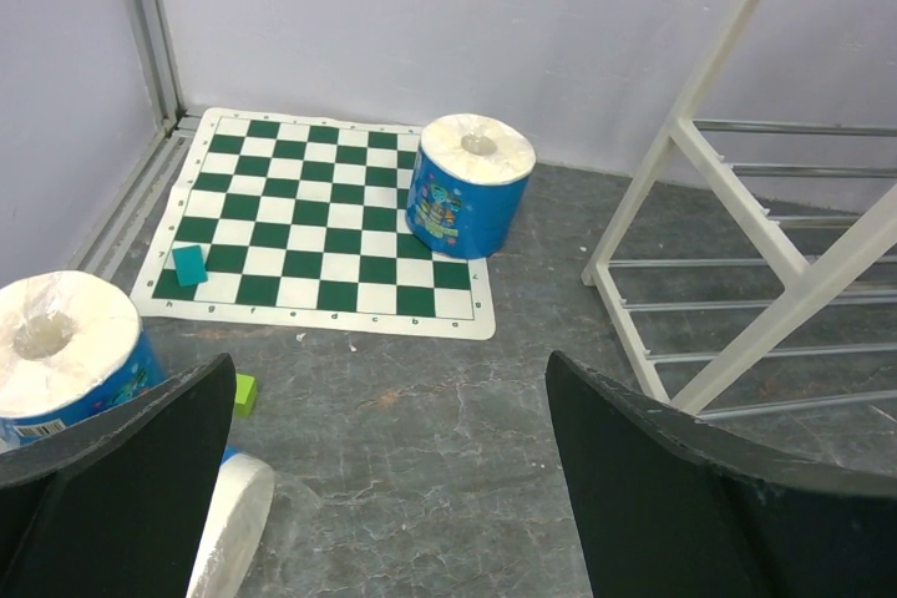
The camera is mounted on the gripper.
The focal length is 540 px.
does the tool need to go right to center on the small green cube seen at x=248, y=383
No.

does the tool need to go right to center on the roll seen at x=46, y=358
No.

How far ahead along the tool axis is the small green cube seen at x=248, y=383 from the TCP? Answer in a sentence.
The approach depth from the fingertips to the small green cube seen at x=248, y=383 is about 13.6 centimetres.

Looking at this photo, what's the depth of the roll seen at x=46, y=358? Answer in a sentence.
The distance between the lens and the roll seen at x=46, y=358 is 32.4 centimetres.

